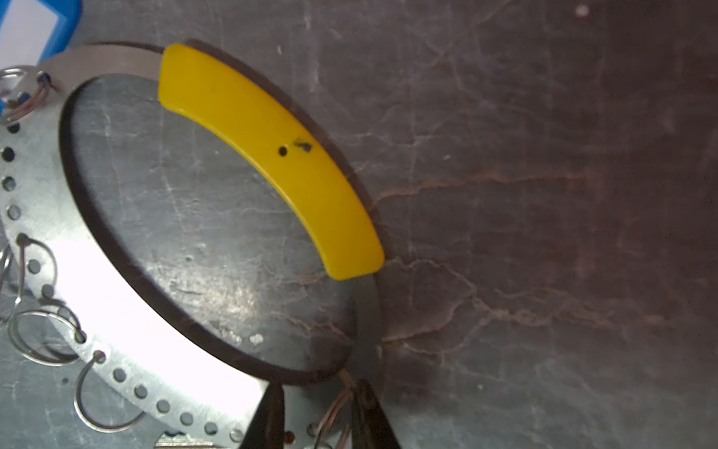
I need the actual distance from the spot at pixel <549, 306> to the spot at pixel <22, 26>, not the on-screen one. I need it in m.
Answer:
Straight line: 0.17 m.
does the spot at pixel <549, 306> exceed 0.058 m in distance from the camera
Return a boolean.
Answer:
True
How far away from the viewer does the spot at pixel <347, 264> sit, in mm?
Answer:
Roughly 103 mm.
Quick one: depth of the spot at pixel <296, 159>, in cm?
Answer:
Around 10 cm.
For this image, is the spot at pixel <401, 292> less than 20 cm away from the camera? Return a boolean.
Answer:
True
